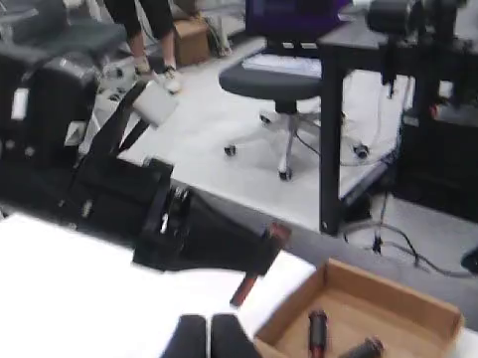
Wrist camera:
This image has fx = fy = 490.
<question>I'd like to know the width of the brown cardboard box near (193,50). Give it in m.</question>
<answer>0.22 m</answer>
